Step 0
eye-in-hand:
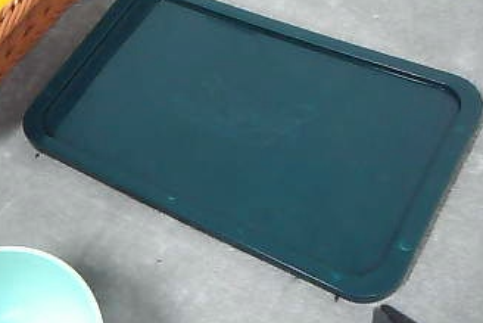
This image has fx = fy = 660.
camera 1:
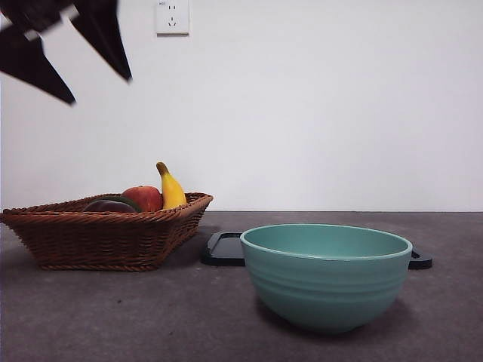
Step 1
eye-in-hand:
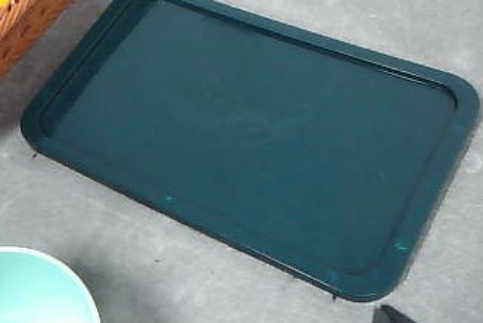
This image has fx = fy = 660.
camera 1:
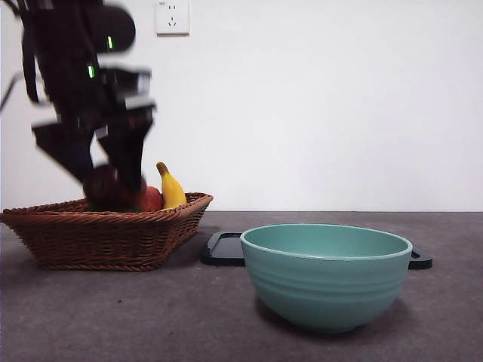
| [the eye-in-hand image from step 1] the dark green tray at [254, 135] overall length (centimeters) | 26.9 |
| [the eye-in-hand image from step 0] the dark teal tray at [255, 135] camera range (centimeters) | 42.2 |
